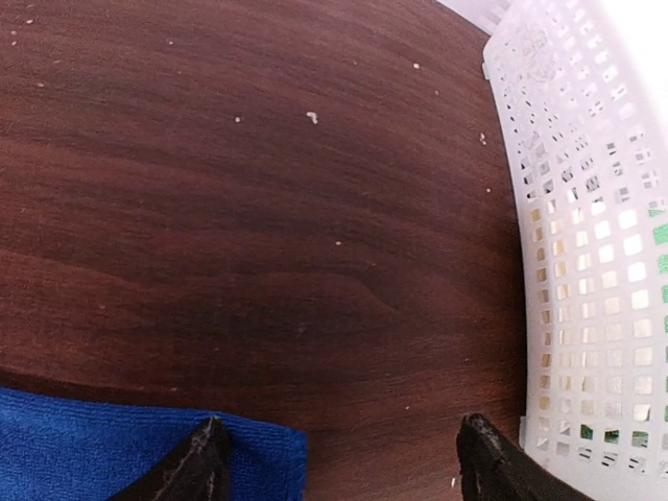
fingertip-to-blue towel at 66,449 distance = 85 millimeters
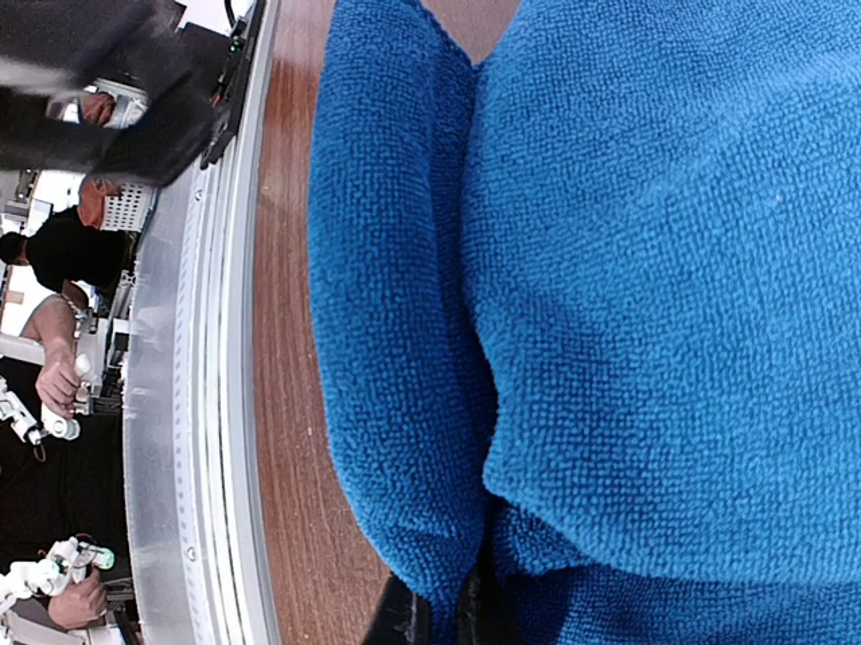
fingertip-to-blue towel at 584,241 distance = 74 millimeters
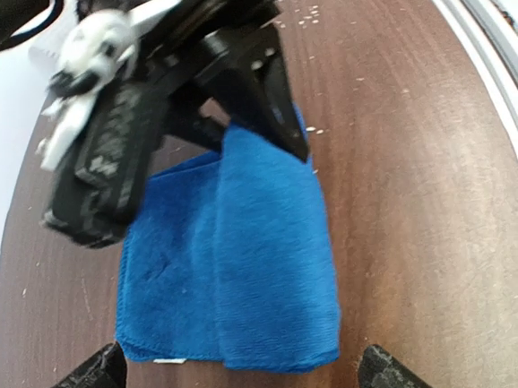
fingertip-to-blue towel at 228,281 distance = 42 millimeters
